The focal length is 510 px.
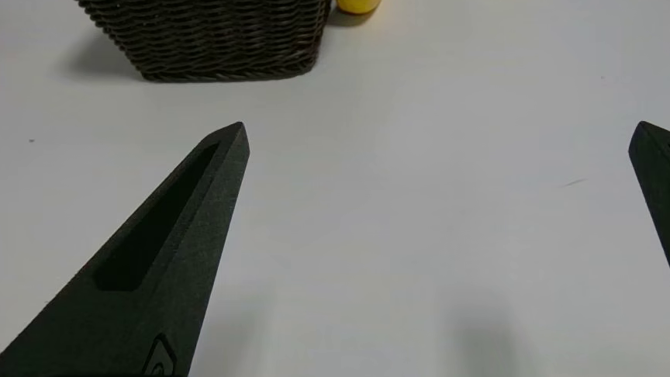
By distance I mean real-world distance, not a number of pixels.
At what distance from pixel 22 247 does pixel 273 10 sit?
218 millimetres

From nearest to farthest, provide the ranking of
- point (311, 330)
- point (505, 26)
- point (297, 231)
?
1. point (311, 330)
2. point (297, 231)
3. point (505, 26)

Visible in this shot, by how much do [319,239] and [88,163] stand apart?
0.18 meters

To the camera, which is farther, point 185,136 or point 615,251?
point 185,136

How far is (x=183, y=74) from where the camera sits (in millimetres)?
423

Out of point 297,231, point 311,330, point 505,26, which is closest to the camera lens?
point 311,330

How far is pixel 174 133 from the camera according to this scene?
0.37 m

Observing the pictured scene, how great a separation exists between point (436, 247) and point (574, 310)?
7.4 cm

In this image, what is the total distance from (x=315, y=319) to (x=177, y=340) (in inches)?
6.02

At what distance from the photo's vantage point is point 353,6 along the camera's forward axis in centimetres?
48.0

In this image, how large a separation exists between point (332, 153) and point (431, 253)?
0.348 ft

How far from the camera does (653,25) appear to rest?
444 millimetres

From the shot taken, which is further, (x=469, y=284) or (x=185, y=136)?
(x=185, y=136)

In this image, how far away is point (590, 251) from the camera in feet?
0.83

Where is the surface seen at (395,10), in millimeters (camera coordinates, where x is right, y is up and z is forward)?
(63, 183, 508)

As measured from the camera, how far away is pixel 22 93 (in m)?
0.43

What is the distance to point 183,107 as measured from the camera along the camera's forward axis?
1.304 feet

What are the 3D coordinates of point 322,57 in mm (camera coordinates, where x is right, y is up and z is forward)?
(-10, 114, 439)

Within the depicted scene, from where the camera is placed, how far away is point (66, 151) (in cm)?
36.5

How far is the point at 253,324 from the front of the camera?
24.4 cm

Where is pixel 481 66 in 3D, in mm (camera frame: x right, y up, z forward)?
(123, 102, 406)

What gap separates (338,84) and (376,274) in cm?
19.3
